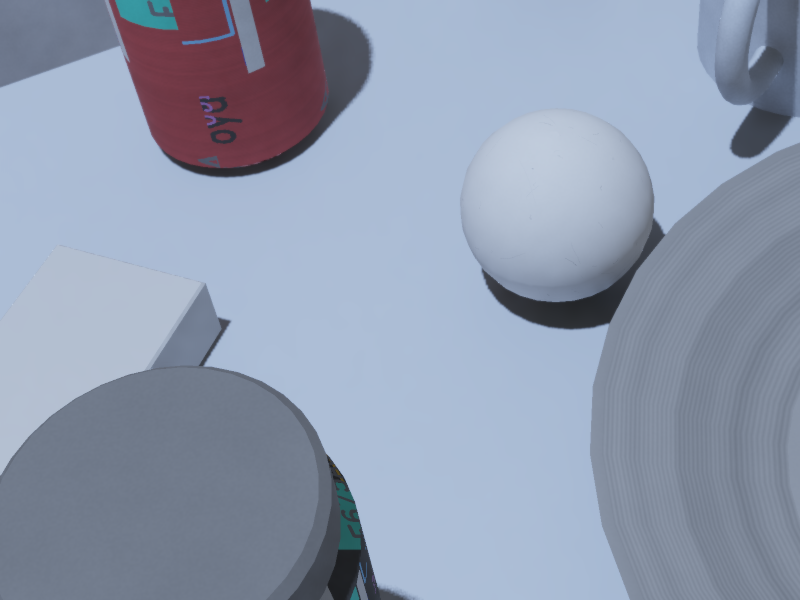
Operator: For this image, is the camera closer to the surface at x=302, y=533 or not, when compared with the surface at x=557, y=526? (yes/no)
Robot: Yes.
Operator: Q: distance between the ball at pixel x=557, y=205 and the surface at x=265, y=438 (millimeters)? Leave out the unit.
Robot: 147
Operator: Which is nearer to the camera, would you say: the surface at x=265, y=438 or the ball at pixel x=557, y=205?
Robot: surface at x=265, y=438
Operator: Give the depth of the surface at x=739, y=488 relative to the camera. Use millimeters. Leave out the unit.
Robot: 348
Operator: Give me the range from the camera to the surface at x=365, y=491. Use millimeters. Leave out the unit.
Robot: 371
Operator: In this picture, how far from the camera is the surface at x=570, y=201 (millimeters)? Leave out the unit.
Robot: 365
Operator: Can you tell how far the surface at x=762, y=549 is from the camera (millimeters)? Leave out the unit.
Robot: 337
